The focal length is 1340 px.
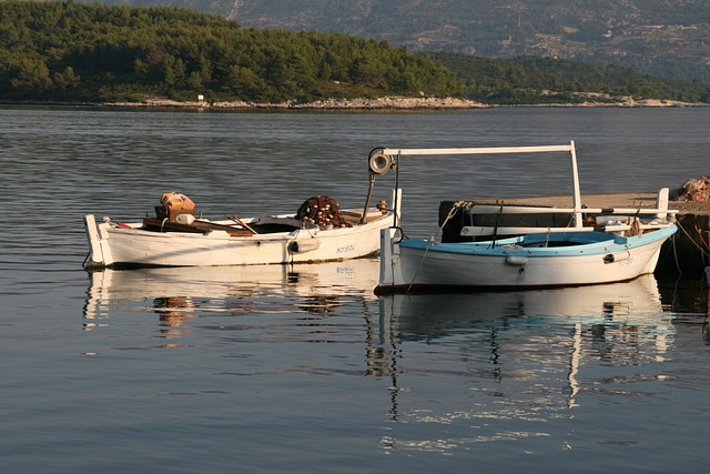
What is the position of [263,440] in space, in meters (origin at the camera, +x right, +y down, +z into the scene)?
(-1.06, 2.36, 15.60)

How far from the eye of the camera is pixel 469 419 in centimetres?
1667

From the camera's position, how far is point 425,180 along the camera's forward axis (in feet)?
218

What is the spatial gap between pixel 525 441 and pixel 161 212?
17724mm

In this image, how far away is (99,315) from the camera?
24516mm

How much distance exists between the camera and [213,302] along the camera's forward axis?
2631 centimetres

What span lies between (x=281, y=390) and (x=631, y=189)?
4654 centimetres

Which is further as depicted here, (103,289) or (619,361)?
(103,289)

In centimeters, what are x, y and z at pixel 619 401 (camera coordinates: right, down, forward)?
(350, 217, 1777)

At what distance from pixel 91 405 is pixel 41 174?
50138mm

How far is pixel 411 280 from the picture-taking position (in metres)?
27.2

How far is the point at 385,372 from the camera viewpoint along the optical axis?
1953 cm

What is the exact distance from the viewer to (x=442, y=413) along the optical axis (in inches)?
667

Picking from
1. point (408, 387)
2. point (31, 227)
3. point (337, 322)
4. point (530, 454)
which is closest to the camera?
point (530, 454)

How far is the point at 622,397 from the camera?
18.0 metres

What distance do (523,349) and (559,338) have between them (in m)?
1.39

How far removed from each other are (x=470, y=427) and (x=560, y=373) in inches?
145

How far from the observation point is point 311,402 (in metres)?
17.5

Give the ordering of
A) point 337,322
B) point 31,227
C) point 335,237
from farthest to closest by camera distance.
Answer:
1. point 31,227
2. point 335,237
3. point 337,322

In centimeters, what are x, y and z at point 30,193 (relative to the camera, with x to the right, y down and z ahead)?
(-1292, -172, 5347)

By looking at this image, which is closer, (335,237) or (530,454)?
(530,454)

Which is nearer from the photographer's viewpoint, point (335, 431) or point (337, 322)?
point (335, 431)

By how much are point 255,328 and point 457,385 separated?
18.6 ft
